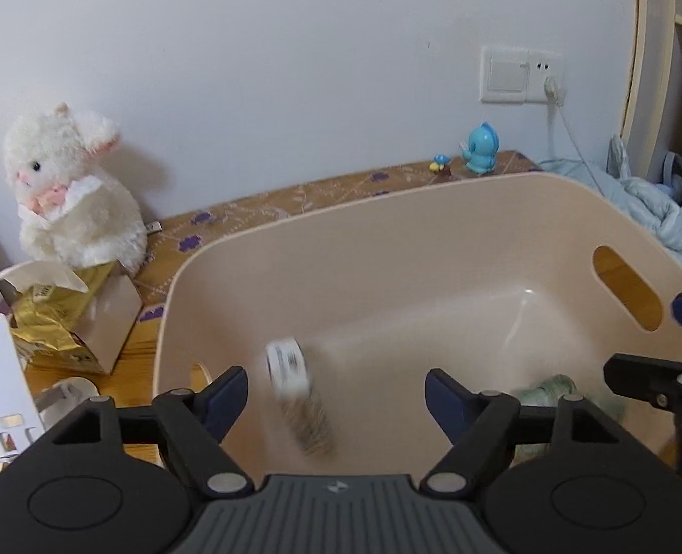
The beige plastic basket near 386,217 and the spot at 324,205: which is further from the camera? spot at 324,205
Which of these two is further from the camera: the spot at 597,338, the tiny figurine near 440,162? tiny figurine near 440,162
Let me know the depth of the spot at 424,34. I need it in cm. Number only. 40.9
Is the separation between the gold tissue pack near 57,318 and the camera under 11 cm? no
In this photo, does the small blurred packet near 295,388 lie less than 40 cm from the point the shot was taken from? yes
If I'm looking through this camera, how far away is the white plush rabbit near 72,188, in cm? Number only. 30.8
What's the camera depth reading for the spot at 288,284, in cm? Number only. 25.4
How much distance separates the camera from the spot at 336,538, in cm? Number only. 4.7
